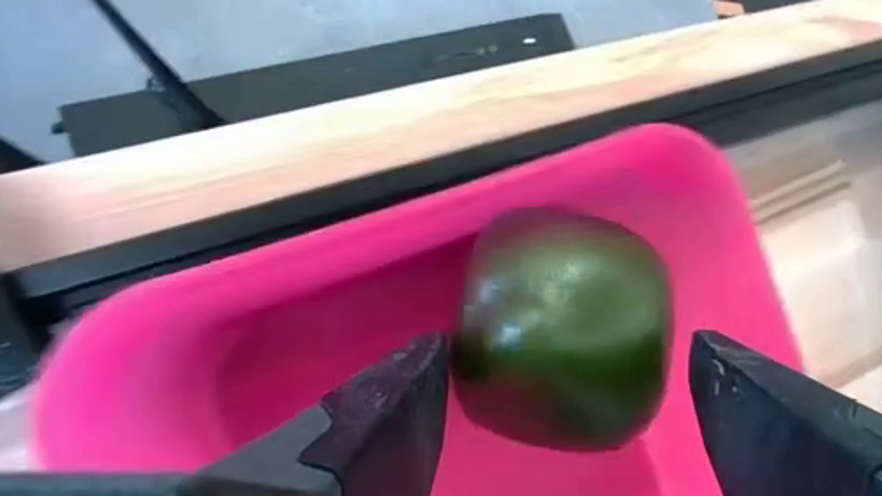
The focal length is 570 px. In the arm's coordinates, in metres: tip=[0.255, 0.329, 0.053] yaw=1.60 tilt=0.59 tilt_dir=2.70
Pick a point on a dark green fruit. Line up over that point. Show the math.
Dark green fruit: at (561, 353)
Where the gripper would land: (576, 360)
Gap right in the picture ≈ -0.006 m
Gap up in the picture ≈ 0.001 m
Picture right, in the arm's axes = (cos(yaw), sin(yaw)) = (cos(1.60), sin(1.60)) = (-0.029, 1.000)
Picture up, in the arm's axes = (-sin(yaw), cos(yaw)) = (-1.000, -0.029)
Move = gap right * picture right + gap up * picture up = -0.006 * (-0.029, 1.000) + 0.001 * (-1.000, -0.029) = (-0.001, -0.006) m
New position = tip + move = (0.255, 0.329) + (-0.001, -0.006) = (0.254, 0.323) m
Distance to move = sqrt((-0.001)^2 + (-0.006)^2) = 0.006 m
Lined up before the move (within 0.02 m)? 0.006 < 0.02, so yes
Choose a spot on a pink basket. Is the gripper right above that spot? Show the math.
Pink basket: at (212, 350)
Where the gripper would land: (576, 360)
Gap right in the picture ≈ -0.074 m
Gap up in the picture ≈ 0.002 m
Picture right, in the arm's axes = (cos(yaw), sin(yaw)) = (cos(1.60), sin(1.60)) = (-0.029, 1.000)
Picture up, in the arm's axes = (-sin(yaw), cos(yaw)) = (-1.000, -0.029)
Move = gap right * picture right + gap up * picture up = -0.074 * (-0.029, 1.000) + 0.002 * (-1.000, -0.029) = (0.000, -0.074) m
New position = tip + move = (0.255, 0.329) + (0.000, -0.074) = (0.255, 0.255) m
Distance to move = sqrt(0.000^2 + (-0.074)^2) = 0.074 m
Lined up (within 0.02 m)? 0.074 >= 0.02, so no
